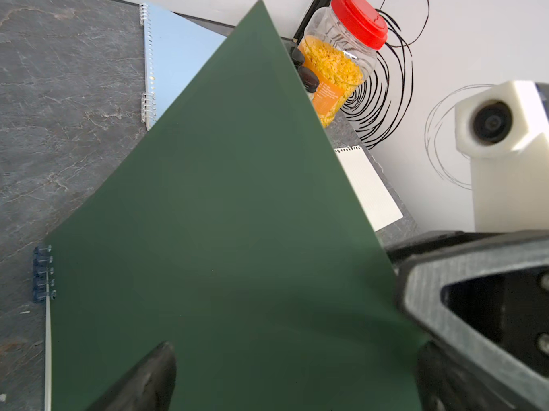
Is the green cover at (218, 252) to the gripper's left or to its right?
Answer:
left
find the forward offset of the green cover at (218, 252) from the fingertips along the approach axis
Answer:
45 millimeters
